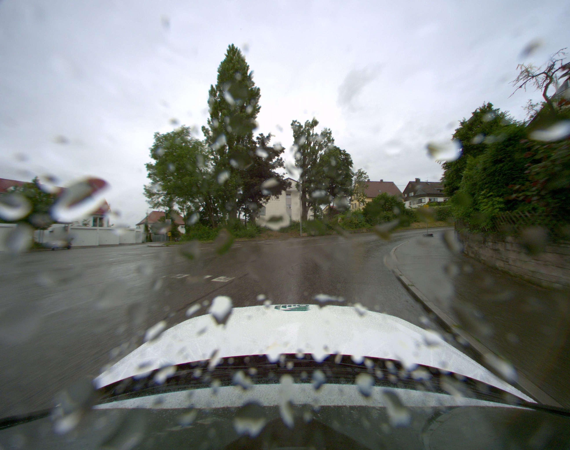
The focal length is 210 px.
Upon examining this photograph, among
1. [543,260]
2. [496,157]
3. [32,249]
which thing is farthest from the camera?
[32,249]

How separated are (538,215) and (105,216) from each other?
53508mm

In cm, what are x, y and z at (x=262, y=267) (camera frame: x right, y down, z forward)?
(-94, 153, 749)

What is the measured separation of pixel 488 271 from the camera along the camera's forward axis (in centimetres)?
580

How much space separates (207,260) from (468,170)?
12221 millimetres

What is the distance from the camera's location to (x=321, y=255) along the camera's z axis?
10350 millimetres

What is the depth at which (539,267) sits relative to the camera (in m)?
4.50

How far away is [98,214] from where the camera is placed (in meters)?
39.1

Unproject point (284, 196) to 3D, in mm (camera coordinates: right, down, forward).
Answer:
(-1106, -6419, 50988)

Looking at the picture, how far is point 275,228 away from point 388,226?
19044 millimetres

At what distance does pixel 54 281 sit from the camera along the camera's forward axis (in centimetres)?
575

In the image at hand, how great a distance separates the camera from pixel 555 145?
3816 mm

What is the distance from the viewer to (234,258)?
31.6 feet

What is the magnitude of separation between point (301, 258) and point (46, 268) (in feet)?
31.3

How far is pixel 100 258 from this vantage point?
35.2 feet

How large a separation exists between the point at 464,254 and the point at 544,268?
15.3 feet

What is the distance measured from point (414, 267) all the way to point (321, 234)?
2129cm

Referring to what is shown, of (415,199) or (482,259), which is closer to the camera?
(482,259)

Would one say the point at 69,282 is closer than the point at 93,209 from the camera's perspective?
Yes

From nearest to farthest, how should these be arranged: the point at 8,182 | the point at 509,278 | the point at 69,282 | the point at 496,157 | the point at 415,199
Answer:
the point at 509,278
the point at 69,282
the point at 496,157
the point at 8,182
the point at 415,199

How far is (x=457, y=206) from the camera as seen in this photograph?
867 centimetres

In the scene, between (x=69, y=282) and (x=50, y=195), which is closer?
(x=69, y=282)

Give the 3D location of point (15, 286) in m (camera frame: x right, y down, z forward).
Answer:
(-6.79, 1.53, 5.30)
